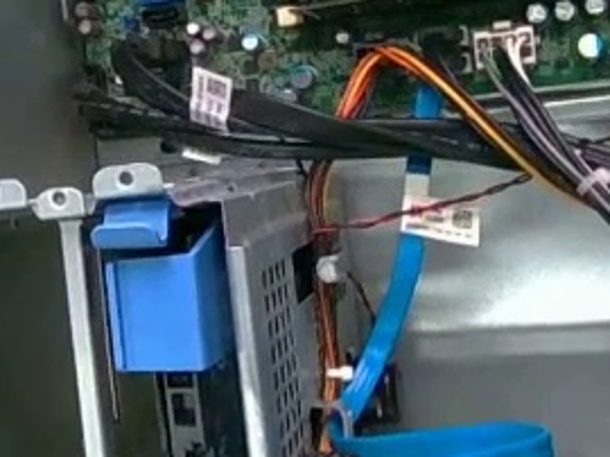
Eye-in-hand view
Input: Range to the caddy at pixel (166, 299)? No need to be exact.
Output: 20 cm
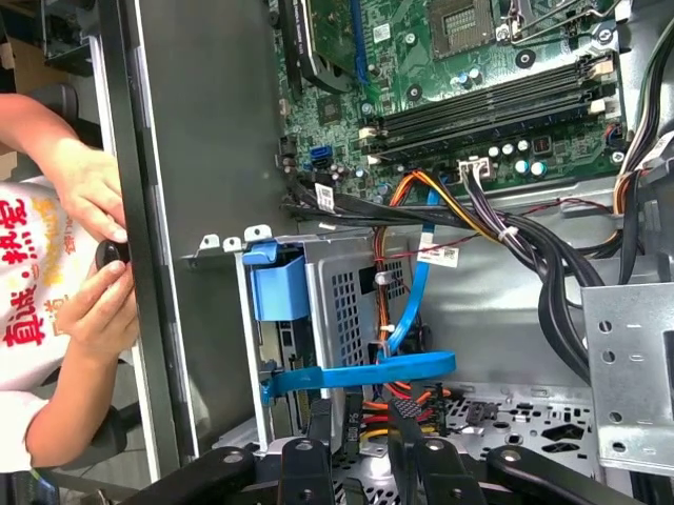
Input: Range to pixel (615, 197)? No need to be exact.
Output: 23 cm
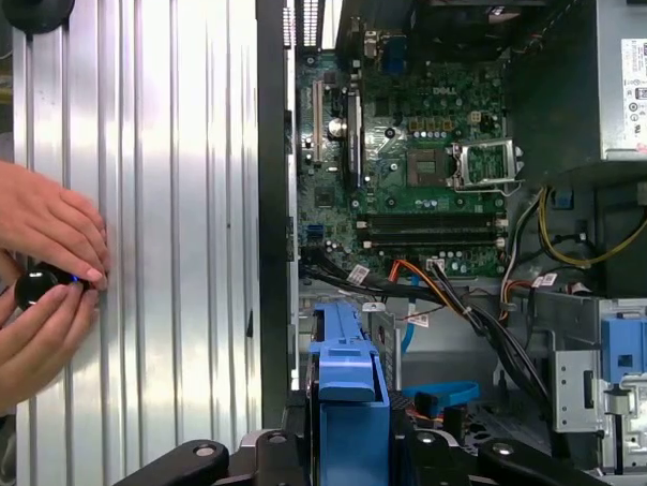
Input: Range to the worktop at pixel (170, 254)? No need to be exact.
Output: 46 cm
